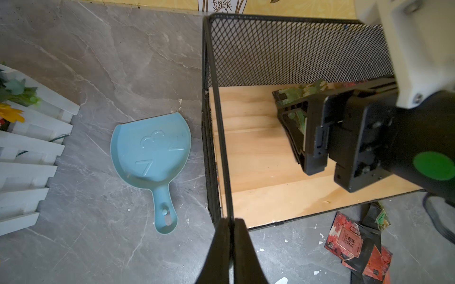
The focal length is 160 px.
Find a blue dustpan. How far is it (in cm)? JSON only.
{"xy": [150, 143], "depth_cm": 31.6}
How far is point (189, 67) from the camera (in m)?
0.365
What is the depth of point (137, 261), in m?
0.275
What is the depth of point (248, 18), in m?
0.124
